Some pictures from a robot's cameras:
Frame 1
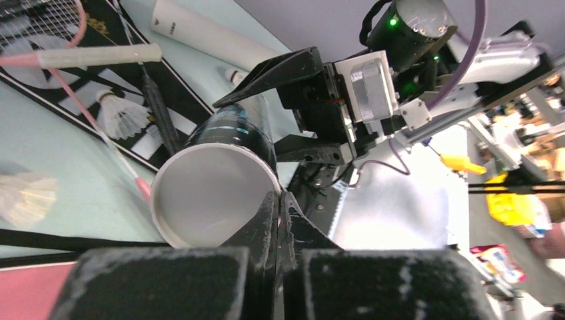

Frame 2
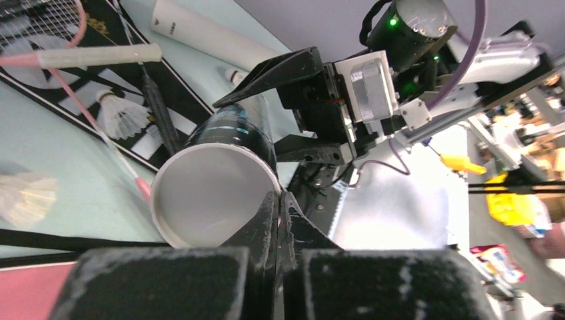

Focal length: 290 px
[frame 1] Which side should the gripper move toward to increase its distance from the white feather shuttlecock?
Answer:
Right.
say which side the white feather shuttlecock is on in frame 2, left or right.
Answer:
Left.
